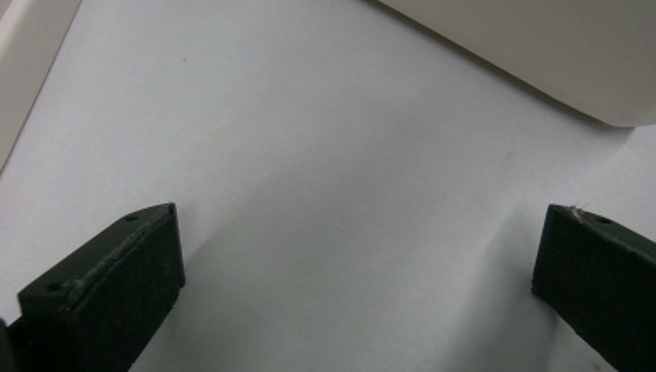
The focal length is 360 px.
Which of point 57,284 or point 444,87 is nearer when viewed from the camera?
point 57,284

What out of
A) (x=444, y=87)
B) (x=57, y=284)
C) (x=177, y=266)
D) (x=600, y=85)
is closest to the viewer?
(x=57, y=284)

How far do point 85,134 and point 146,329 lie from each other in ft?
0.242

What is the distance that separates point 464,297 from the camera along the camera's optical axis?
9.5 cm

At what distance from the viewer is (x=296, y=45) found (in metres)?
0.135

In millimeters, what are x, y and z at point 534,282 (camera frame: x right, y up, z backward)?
(50, -23, -87)

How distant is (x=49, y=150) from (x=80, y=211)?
0.035 meters

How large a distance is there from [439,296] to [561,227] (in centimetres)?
3.4

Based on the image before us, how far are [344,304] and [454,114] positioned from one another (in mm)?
72

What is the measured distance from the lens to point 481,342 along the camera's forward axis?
0.091m

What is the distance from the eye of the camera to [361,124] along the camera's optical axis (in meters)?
0.119

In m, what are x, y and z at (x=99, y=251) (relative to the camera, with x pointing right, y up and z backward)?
(-0.039, -0.011, -0.061)

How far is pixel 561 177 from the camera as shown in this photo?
10.0 centimetres

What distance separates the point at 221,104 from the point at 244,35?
3.3 cm

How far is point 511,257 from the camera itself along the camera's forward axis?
94mm

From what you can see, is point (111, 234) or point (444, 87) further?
point (444, 87)

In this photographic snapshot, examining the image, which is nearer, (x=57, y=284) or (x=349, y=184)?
(x=57, y=284)

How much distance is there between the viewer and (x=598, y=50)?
0.326 feet

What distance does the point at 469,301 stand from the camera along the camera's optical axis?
9.5cm

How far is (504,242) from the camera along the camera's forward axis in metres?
0.093

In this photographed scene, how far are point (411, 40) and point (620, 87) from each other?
6.7cm

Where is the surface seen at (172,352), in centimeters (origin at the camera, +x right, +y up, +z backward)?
(-3.5, -3.7, -7.9)

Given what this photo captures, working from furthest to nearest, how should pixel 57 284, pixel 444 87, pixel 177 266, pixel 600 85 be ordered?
pixel 444 87
pixel 600 85
pixel 177 266
pixel 57 284
